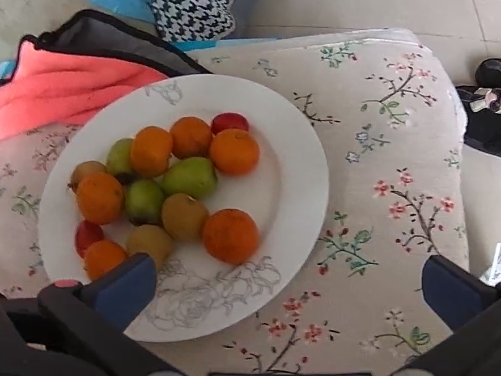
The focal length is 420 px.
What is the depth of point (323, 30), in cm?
87.0
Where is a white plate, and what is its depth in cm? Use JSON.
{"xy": [201, 296], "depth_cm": 23.0}
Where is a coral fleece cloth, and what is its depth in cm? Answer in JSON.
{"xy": [53, 85], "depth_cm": 33.5}
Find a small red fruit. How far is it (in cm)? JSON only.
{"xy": [223, 122], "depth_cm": 29.0}
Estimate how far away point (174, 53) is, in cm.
36.9
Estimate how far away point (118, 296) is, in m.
0.10
